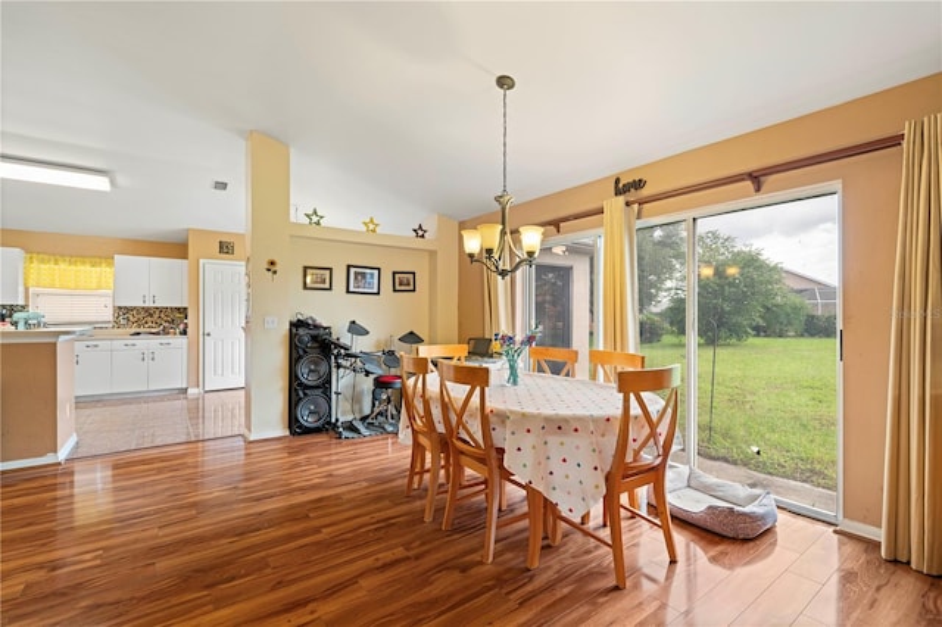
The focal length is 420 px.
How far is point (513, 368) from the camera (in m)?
2.703
